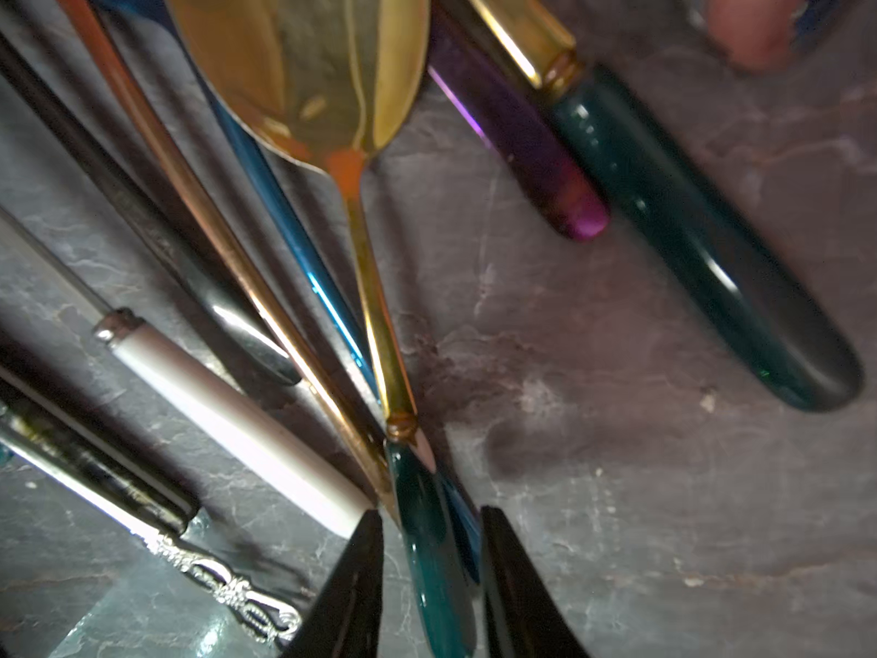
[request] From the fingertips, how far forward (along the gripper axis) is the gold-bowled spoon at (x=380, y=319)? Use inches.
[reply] Depth-wise, along the approach, the gold-bowled spoon at (x=380, y=319) lies in front of the fingers by 0.3in.
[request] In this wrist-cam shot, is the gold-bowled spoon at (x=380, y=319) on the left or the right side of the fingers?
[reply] Measured against the claw, the gold-bowled spoon at (x=380, y=319) lies left.
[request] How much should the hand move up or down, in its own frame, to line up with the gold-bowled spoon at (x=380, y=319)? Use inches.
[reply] In gripper coordinates, the vertical correction needed to align with the gold-bowled spoon at (x=380, y=319) is 2.1in up.
